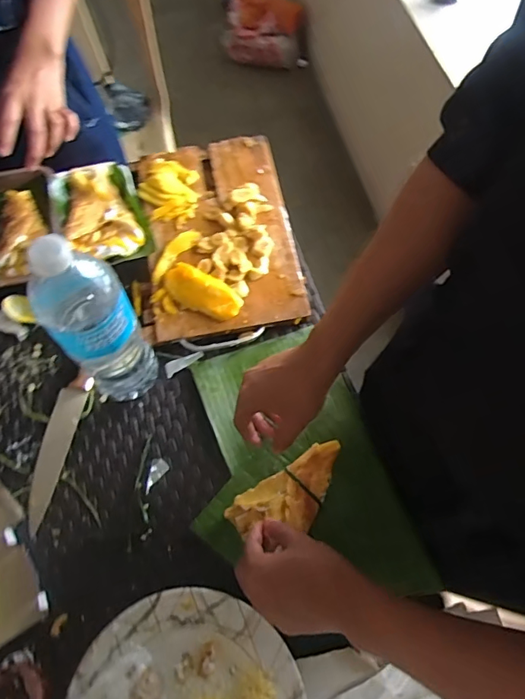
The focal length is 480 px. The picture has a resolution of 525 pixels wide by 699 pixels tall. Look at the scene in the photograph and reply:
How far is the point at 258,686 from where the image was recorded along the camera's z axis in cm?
45.1

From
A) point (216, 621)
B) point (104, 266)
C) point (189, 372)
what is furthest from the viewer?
point (189, 372)

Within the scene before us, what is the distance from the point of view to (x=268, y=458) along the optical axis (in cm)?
55.5

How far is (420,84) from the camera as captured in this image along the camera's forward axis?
1947 mm

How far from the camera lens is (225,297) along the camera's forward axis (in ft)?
2.014

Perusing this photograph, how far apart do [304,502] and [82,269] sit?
327mm

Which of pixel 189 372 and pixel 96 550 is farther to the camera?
pixel 189 372

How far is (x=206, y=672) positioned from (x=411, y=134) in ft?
6.677

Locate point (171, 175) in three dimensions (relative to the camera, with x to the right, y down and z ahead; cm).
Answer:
(-13.4, -25.7, 70.4)

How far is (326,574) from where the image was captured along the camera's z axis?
1.311 feet

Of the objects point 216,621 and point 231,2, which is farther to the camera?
point 231,2

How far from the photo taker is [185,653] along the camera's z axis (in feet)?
1.530

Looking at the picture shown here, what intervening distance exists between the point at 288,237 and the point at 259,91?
4.633ft

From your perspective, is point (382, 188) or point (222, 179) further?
point (382, 188)

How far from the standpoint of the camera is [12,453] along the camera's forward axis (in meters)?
0.554

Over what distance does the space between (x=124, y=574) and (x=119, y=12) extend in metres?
1.758

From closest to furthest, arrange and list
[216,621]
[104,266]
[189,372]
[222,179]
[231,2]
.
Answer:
[104,266], [216,621], [189,372], [222,179], [231,2]

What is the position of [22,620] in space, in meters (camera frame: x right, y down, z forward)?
(-0.240, 0.271, 0.477)

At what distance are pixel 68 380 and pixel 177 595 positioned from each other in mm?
286

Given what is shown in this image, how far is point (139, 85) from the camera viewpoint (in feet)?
6.246

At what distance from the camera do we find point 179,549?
517 mm

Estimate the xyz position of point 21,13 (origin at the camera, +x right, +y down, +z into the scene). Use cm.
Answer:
(-29.6, -41.2, 58.4)

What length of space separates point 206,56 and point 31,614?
184.2 centimetres
